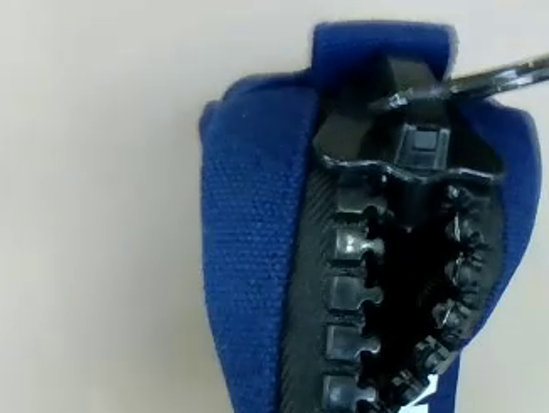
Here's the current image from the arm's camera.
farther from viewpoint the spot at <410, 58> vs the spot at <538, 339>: the spot at <538, 339>
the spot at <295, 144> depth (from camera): 11 cm
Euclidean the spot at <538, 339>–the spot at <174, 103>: 19 cm
